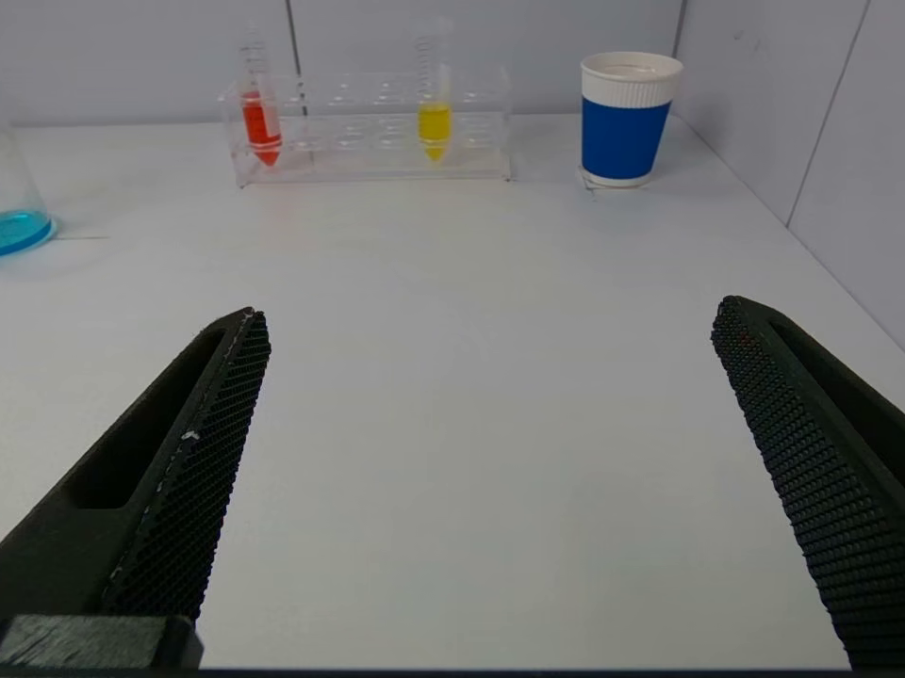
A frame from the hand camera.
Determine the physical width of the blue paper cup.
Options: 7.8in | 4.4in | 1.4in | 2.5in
2.5in
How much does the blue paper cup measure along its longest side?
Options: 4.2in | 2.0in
4.2in
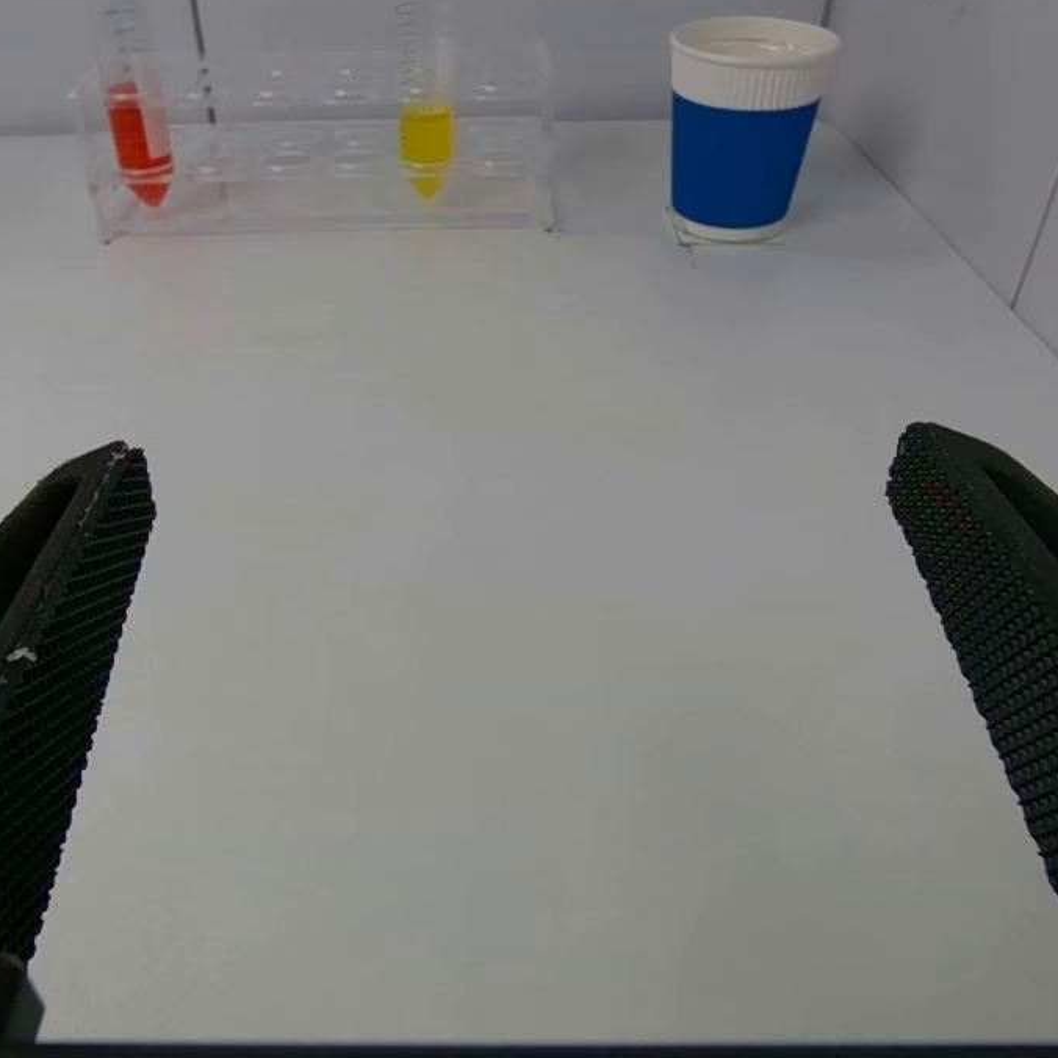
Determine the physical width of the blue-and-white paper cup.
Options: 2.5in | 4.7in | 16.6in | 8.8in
2.5in
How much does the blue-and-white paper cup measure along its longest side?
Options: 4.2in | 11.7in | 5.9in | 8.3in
4.2in
